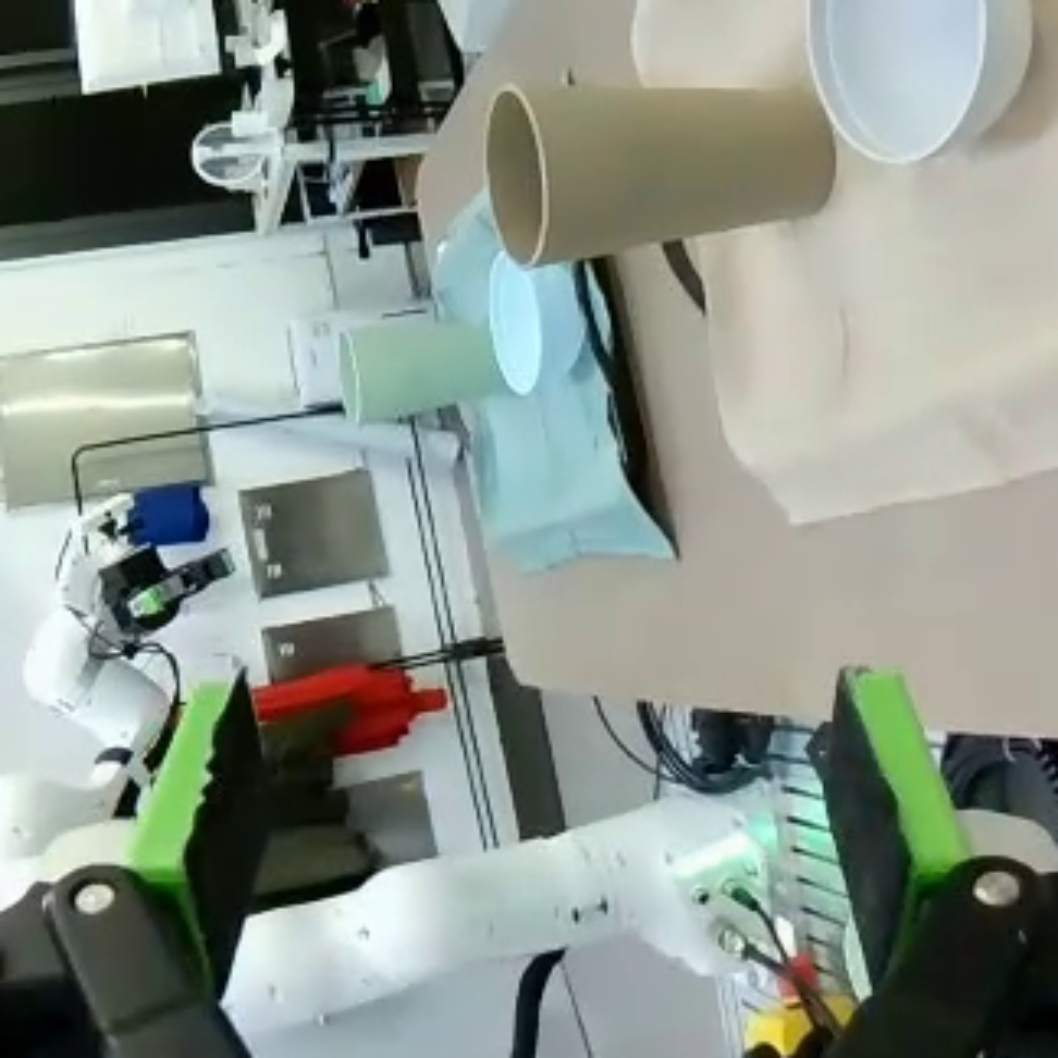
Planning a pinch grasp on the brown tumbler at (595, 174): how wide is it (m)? approximately 0.070 m
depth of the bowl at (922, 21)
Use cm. approximately 47.4 cm
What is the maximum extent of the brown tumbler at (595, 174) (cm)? approximately 17.3 cm
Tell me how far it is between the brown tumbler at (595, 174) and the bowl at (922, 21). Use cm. approximately 15.9 cm
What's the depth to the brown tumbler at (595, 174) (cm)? approximately 52.0 cm
